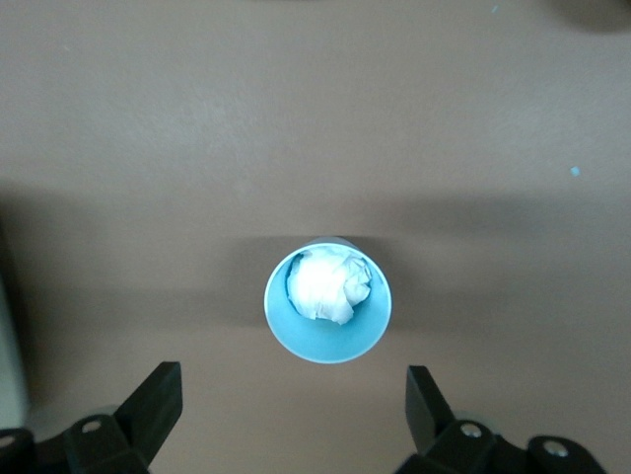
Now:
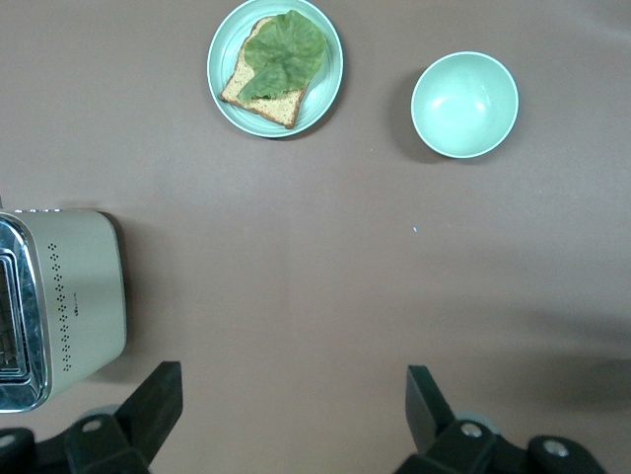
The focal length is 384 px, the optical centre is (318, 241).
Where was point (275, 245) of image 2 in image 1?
[302, 215]
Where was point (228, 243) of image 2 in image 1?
[208, 216]
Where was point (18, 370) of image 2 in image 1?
out of view
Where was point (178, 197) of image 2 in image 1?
[102, 131]
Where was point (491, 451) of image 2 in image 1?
on the gripper
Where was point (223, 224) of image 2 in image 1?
[196, 180]
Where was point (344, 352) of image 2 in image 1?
hidden
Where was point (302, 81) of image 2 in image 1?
out of view
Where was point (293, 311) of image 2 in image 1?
hidden
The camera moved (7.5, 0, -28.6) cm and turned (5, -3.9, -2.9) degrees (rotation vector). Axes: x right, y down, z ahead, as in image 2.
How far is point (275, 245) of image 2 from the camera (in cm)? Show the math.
In image 1: (302, 215)
Lens distortion: small
With the camera's turn undone = (302, 215) rotated by (-5, 3.9, 2.9) degrees = (329, 248)
Parallax in x = 329 - 275 = 54 px
Pixels from centre = 329 - 318 = 11 px
Depth = (focal length * move right - pixels from centre * move ahead) / parallax = (384 * 7.5 - 11 * (-28.6)) / 54 = (2880 - (-314.6)) / 54 = 3194.6 / 54 = 59.2 cm
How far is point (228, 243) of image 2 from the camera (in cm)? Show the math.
In image 1: (208, 216)
Lens distortion: small
With the camera's turn undone = (208, 216) rotated by (-5, 3.9, 2.9) degrees = (237, 245)
Parallax in x = 237 - 228 = 9 px, too small to triangulate
Depth by eye: about 60.2 cm
